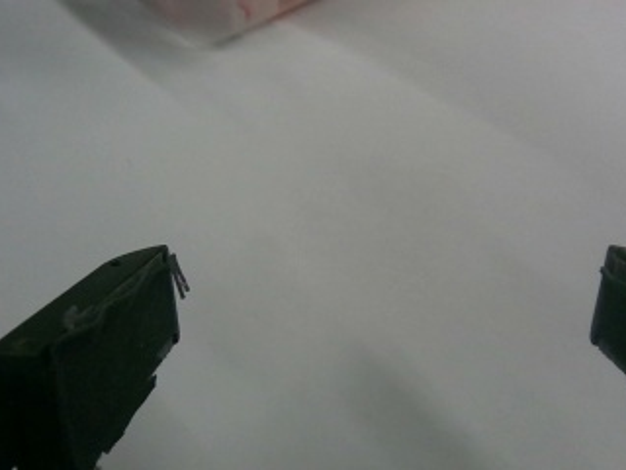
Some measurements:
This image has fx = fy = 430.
[request] What's the range from the camera to point (544, 437) in centimetres?
[reply] 14.1 centimeters
[request] Which of point (304, 157) and point (231, 28) is the camera farther from?
[reply] point (231, 28)
[request] What depth does the camera see point (14, 138) at in centimetres?
[reply] 22.8 centimeters
[request] Give the depth of point (319, 159) relative to the camera. [centimetres]
[reply] 21.5 centimeters
[request] Please tell me the depth of point (370, 237) as seen from the camera. [centimetres]
[reply] 18.8 centimeters
[request] Point (261, 122) — depth in centimetres?
[reply] 23.1 centimeters
[request] Let me check the distance from point (231, 28) to point (319, 159). [centimetres]
[reply] 11.2 centimeters
[request] What distance is there between point (370, 237) and point (544, 437) in centimetres?
[reply] 10.0 centimeters
